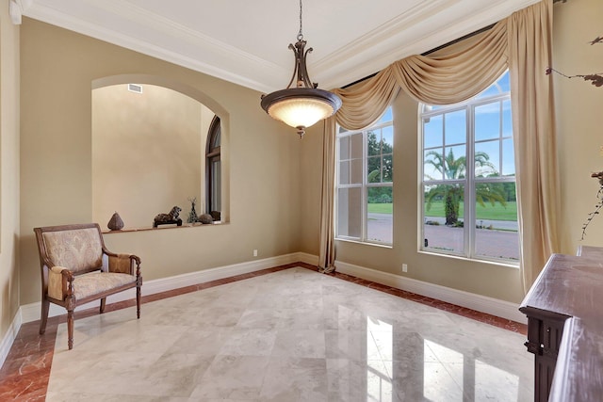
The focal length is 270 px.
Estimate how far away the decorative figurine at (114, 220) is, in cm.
370.7
